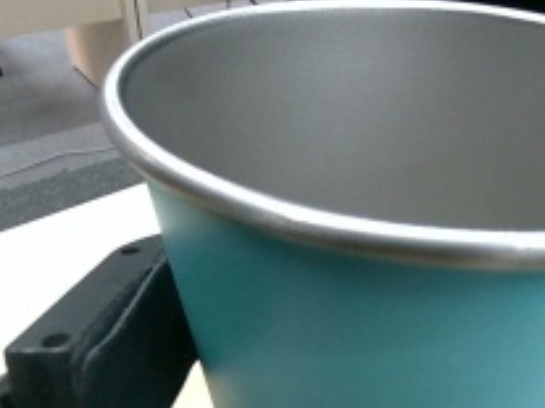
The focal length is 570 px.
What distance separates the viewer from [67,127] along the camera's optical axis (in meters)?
1.752

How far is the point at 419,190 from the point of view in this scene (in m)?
0.115

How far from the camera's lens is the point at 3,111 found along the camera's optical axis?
182.2 cm

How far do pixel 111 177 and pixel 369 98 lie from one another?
1.496m

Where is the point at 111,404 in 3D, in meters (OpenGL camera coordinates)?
(-0.020, -0.025, -0.075)

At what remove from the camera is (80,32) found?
72.97 inches

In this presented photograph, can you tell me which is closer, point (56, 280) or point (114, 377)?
point (114, 377)

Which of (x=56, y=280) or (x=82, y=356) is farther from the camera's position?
(x=56, y=280)

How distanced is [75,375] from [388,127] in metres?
0.072

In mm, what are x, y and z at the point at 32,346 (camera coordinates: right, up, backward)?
(-27, -16, -69)

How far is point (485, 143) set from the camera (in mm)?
107

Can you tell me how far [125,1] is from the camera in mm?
1467

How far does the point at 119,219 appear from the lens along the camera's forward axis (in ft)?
1.058

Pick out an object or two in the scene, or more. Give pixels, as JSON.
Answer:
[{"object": "cup", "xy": [425, 364]}]

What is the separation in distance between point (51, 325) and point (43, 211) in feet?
4.744

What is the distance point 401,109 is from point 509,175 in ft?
0.081

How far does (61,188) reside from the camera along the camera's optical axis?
1.509 m
